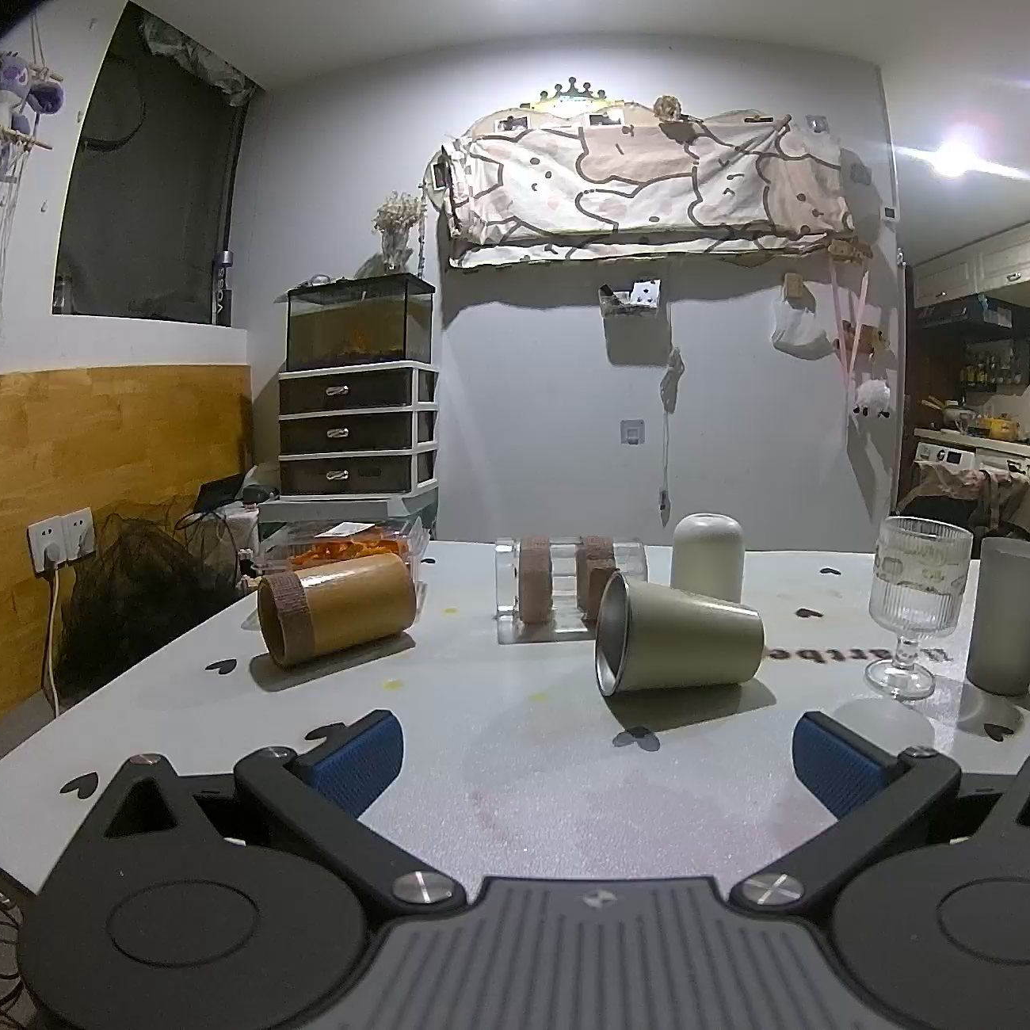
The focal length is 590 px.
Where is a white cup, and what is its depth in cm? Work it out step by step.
Position in the image: (708, 555)
Opposite edges: (673, 554), (744, 560)
Size in the image = sqrt((744 - 673)^2 + (560 - 554)^2) = 71 px
Physical size: about 5.9 cm
Distance = focal length * physical size / size in the image = 590 * 5.9 / 71 = 49.0 cm
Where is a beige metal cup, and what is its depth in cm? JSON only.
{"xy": [678, 646], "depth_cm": 37.3}
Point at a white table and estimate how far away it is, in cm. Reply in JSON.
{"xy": [519, 792], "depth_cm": 29.2}
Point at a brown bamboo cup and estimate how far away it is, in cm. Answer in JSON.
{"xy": [333, 606], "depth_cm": 41.8}
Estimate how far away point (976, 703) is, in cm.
37.1
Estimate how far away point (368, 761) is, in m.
0.12
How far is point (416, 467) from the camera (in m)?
1.20
